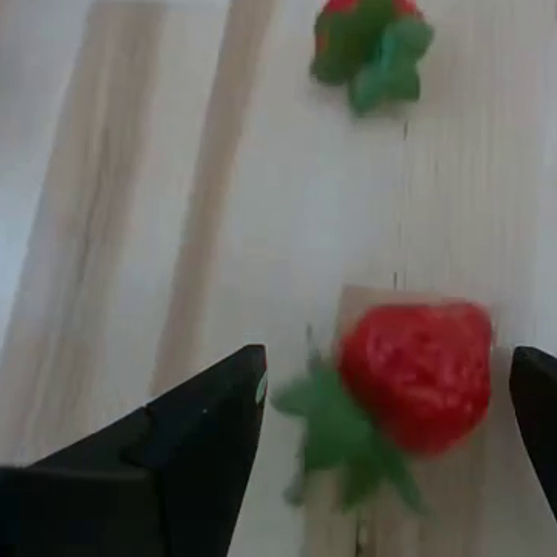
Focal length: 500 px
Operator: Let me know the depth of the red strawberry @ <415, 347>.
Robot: 9.3 cm
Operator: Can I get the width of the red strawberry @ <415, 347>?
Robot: 2.8 cm
